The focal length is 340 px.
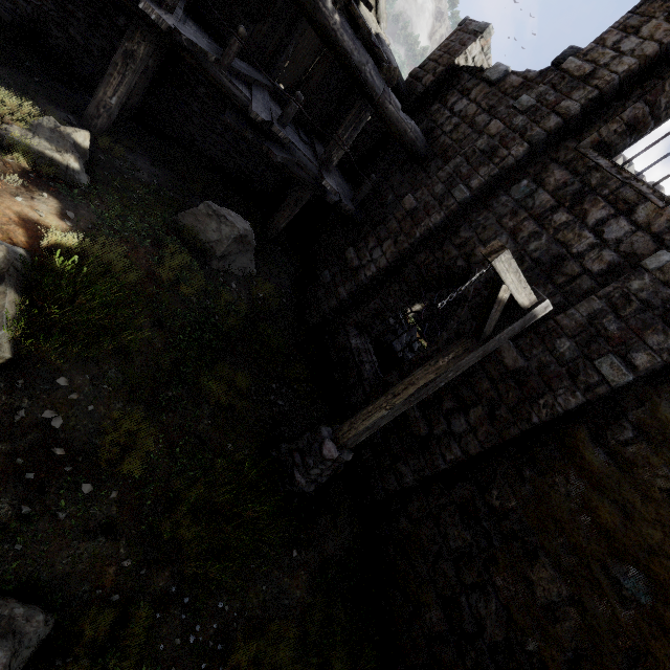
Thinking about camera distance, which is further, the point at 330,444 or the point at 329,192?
the point at 329,192

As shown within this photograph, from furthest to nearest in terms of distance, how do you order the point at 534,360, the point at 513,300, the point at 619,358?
the point at 534,360 → the point at 619,358 → the point at 513,300

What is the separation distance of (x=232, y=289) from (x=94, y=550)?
4.86m

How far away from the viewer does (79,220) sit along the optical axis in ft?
16.3

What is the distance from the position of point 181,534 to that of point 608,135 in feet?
31.4

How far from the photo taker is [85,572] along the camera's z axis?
3.44m

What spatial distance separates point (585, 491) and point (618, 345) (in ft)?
6.89

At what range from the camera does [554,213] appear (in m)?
6.30

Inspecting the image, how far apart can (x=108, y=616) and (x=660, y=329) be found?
7.25 m

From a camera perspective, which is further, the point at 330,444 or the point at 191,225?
the point at 191,225

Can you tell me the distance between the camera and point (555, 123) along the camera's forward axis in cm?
657

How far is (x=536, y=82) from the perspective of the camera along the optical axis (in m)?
7.64

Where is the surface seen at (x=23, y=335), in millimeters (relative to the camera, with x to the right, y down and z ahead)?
(-3216, 5, 3459)

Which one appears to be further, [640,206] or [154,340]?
[640,206]

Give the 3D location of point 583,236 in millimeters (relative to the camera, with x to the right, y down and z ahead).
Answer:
(4337, -1726, 5844)

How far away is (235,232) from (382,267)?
3543 mm

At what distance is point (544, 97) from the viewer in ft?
22.7

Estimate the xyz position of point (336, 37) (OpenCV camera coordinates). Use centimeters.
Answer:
(3, -610, 686)

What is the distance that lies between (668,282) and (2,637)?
8.10 meters

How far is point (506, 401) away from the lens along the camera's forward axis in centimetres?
545

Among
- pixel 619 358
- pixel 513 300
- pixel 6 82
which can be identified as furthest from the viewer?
pixel 6 82

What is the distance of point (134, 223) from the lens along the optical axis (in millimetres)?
5730

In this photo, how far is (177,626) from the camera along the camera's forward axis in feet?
12.1
